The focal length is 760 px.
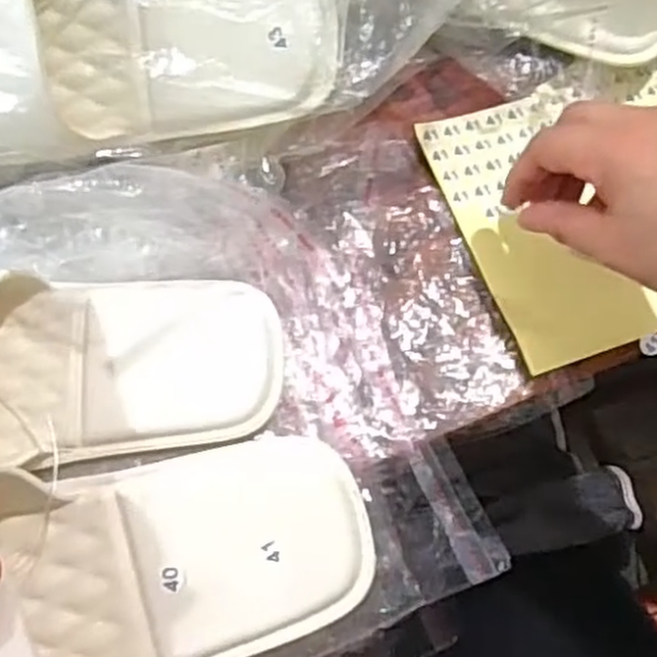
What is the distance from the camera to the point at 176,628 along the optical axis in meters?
0.330

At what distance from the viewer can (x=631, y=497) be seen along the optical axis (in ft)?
1.630

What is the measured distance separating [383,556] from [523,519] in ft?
0.481

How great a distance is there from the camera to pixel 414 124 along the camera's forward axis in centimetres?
44.6

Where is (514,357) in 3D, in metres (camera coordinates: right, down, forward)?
(0.095, 0.015, 0.396)

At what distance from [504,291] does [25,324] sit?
247 millimetres

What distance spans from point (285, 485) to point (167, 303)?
111 mm

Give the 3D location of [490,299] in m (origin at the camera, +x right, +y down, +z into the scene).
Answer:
(0.085, -0.015, 0.407)

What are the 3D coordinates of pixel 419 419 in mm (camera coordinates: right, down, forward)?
(44, 45, 379)

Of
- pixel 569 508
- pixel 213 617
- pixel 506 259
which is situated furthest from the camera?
pixel 569 508

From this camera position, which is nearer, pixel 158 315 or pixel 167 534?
pixel 167 534

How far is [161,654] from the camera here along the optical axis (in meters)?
0.329

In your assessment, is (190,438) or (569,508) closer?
(190,438)

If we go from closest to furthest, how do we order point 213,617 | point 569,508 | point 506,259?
point 213,617, point 506,259, point 569,508

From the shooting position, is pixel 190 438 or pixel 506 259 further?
pixel 506 259

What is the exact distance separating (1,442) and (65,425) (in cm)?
3.1

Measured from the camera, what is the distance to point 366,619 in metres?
0.334

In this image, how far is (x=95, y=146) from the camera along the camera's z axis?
0.370m

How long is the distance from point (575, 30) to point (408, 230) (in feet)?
0.485

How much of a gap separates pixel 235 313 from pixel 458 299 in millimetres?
120

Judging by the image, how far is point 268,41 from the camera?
0.370 m

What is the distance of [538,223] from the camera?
0.378m

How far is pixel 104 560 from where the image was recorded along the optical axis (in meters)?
0.340
